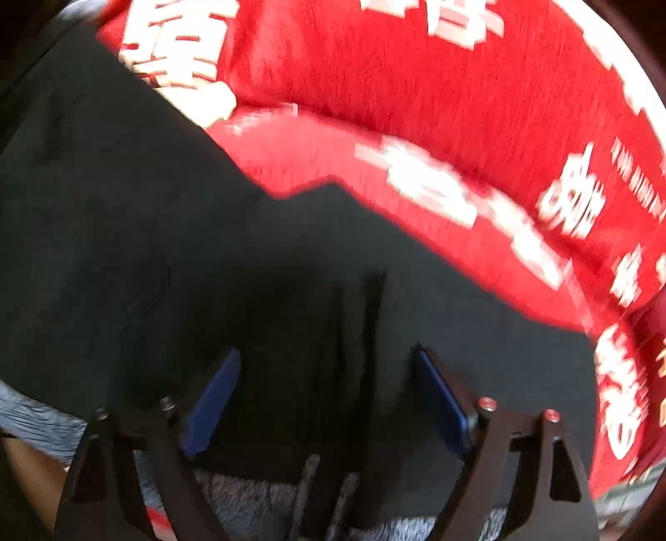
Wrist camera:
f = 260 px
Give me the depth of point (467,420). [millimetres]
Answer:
62 mm
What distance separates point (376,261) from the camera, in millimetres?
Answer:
144 mm
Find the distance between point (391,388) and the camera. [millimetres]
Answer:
99 mm
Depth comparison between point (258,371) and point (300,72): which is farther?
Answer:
Point (300,72)
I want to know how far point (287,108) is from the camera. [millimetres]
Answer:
350 mm
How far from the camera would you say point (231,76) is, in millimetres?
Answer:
314 mm
